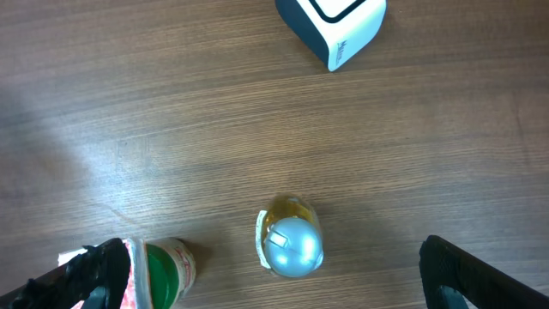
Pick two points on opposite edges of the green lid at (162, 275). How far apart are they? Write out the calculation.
Actual size ≈ 2.2 cm
Endpoints: (150, 277), (177, 274)
Size in pixels = sqrt((177 - 150)^2 + (277 - 274)^2) = 27 px
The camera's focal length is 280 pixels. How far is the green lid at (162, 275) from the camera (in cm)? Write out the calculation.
Distance from the camera = focal length * actual size / size in pixels = 280 * 2.2 / 27 = 22.8 cm
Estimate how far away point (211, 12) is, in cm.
36.5
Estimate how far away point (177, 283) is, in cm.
23.6
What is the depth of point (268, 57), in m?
0.351
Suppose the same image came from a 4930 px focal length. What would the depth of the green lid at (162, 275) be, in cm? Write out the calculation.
Distance from the camera = focal length * actual size / size in pixels = 4930 * 2.2 / 27 = 401.7 cm
